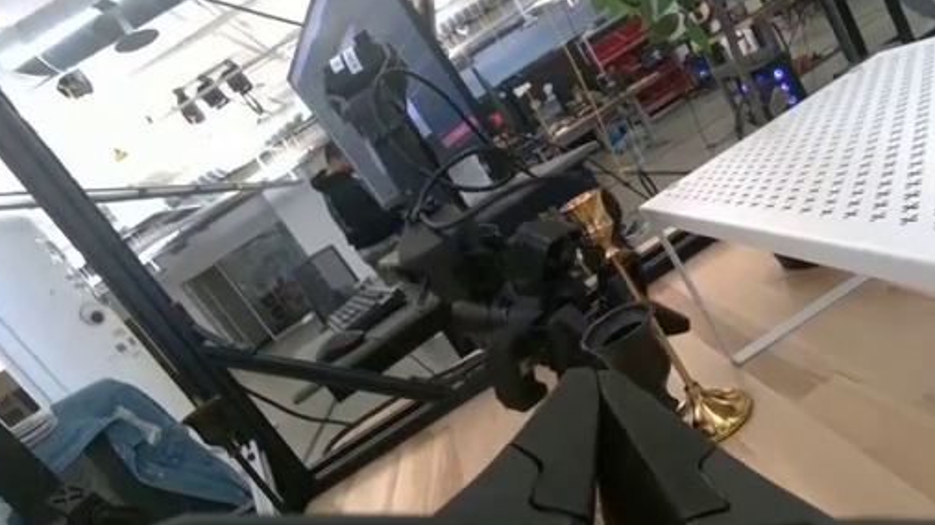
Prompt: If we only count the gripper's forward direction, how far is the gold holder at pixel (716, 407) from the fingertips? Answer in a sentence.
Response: Ignoring sideways offset, the gold holder at pixel (716, 407) is ahead of the fingertips along the gripper's axis by 0.294 meters.

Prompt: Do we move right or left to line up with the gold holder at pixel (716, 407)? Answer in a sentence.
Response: For alignment with the gold holder at pixel (716, 407), the direction of travel is right.

